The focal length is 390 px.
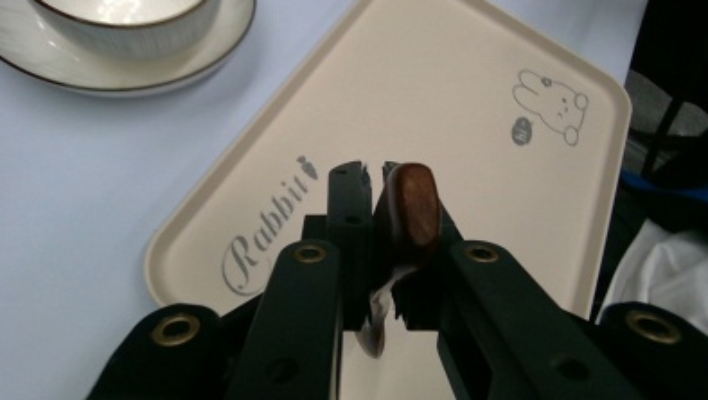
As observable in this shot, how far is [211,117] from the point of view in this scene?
0.872 ft

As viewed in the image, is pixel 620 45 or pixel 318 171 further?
pixel 620 45

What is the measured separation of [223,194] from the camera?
24.1 cm

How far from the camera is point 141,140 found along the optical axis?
0.801 feet

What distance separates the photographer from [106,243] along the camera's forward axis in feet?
0.715

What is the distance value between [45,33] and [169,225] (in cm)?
16.3

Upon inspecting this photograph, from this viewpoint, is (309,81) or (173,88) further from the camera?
(309,81)

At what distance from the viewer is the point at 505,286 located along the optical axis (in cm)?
6.7

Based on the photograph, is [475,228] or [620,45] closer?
[475,228]

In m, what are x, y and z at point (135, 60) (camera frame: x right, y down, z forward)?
(-0.133, -0.085, 0.230)

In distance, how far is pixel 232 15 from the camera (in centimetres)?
27.9

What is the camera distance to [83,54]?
250mm

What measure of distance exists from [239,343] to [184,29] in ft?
0.702

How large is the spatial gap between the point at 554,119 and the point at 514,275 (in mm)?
329

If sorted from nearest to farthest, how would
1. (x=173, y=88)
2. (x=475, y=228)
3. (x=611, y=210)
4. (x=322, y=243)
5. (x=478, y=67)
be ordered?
(x=322, y=243) < (x=173, y=88) < (x=475, y=228) < (x=611, y=210) < (x=478, y=67)

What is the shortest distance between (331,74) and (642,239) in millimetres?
298

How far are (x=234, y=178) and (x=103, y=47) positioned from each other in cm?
10.3

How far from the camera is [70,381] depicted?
18.7 centimetres

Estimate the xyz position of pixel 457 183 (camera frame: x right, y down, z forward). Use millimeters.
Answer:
(77, -12, 294)

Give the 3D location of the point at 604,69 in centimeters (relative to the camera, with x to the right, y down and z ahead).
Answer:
(25.8, -13.5, 40.1)

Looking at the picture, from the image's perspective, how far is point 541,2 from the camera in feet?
1.378

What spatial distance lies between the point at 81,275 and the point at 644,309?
0.243 m

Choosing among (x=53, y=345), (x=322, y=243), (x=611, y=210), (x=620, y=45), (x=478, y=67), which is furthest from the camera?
(x=620, y=45)
